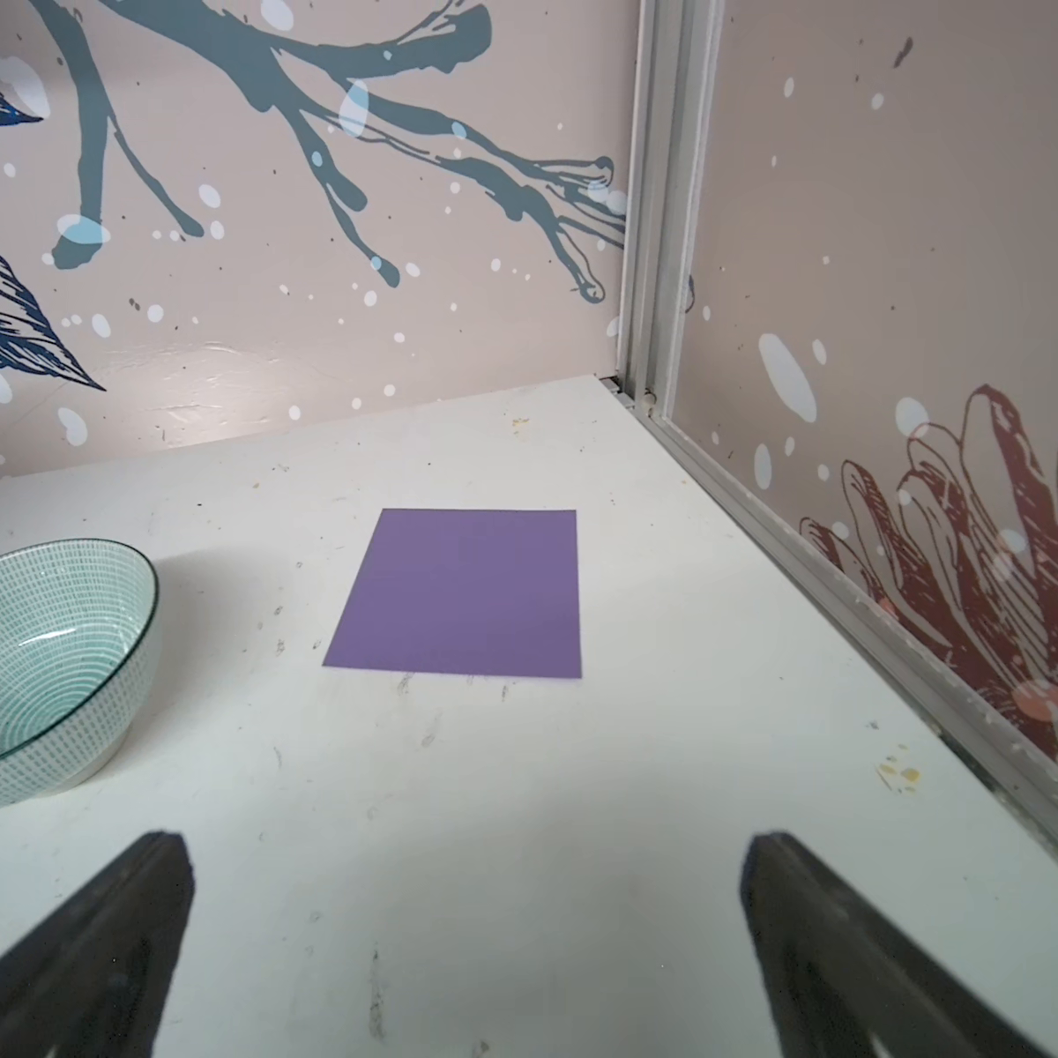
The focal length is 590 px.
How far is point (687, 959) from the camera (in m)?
0.18
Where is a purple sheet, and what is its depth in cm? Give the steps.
Position in the image: (461, 600)
Edge pixels: (352, 591), (577, 594)
Apparent span = √((577 − 352)² + (594 − 591)²) = 225 px
Actual span ≈ 11.7 cm
Distance = focal length × actual span / apparent span = 590 × 11.7 / 225 = 30.7 cm
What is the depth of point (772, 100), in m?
0.35
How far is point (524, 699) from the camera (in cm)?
25.6
